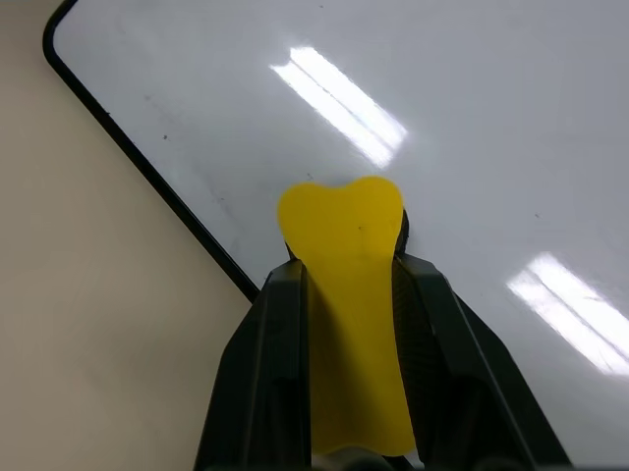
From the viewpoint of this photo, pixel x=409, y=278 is 8 centimeters away.
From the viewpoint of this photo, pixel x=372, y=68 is 13 centimeters away.
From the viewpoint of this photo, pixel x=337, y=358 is 9 centimeters away.
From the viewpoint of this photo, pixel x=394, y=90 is 13 centimeters away.
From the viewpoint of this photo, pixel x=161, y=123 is 14 centimeters away.
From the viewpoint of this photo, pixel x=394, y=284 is 9 centimeters away.
